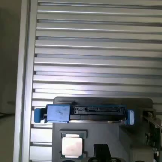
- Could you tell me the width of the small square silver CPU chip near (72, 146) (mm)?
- 43 mm or so.
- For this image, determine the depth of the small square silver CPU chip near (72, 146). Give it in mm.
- Its depth is about 304 mm.
